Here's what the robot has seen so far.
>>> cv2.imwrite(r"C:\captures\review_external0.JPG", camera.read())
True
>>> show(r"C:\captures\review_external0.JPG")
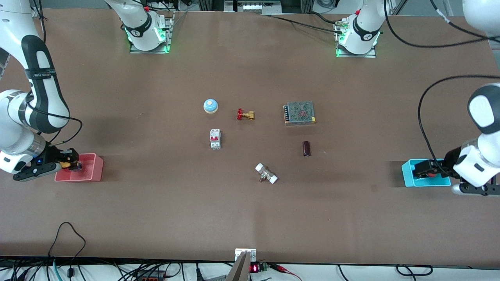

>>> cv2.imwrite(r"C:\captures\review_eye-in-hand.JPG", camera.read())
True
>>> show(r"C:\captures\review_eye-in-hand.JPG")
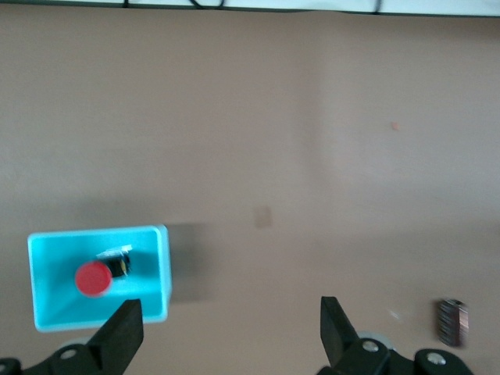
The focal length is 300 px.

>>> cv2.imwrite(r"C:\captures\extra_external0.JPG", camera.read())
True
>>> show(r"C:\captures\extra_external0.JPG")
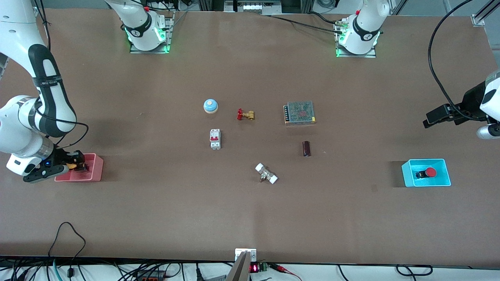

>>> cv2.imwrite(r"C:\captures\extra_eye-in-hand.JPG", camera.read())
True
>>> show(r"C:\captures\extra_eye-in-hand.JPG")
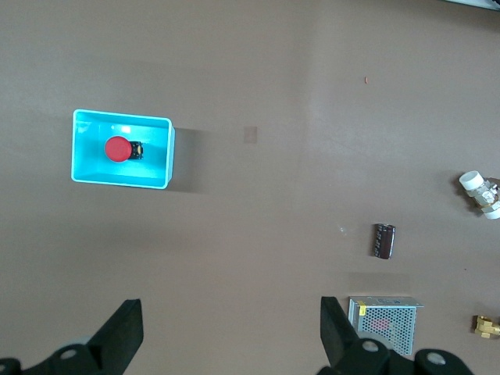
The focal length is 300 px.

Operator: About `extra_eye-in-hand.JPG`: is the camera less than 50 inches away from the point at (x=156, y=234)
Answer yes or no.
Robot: yes
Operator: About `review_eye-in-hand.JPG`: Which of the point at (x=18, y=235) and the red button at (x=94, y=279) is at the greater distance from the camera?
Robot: I'd go with the point at (x=18, y=235).
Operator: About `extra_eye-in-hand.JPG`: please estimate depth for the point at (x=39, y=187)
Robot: 20.5 inches from the camera.
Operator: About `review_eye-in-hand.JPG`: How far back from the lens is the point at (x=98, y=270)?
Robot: Estimated at 13.0 inches.
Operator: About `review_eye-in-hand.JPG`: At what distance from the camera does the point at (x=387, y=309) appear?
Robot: 17.4 inches, roughly.
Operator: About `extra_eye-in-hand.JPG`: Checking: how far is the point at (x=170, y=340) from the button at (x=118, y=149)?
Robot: 14.4 inches or so.
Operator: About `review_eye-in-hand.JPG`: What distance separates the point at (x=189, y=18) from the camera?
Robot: The point at (x=189, y=18) sits about 16.0 inches away.
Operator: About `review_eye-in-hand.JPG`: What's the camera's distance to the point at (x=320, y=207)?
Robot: 16.9 inches.
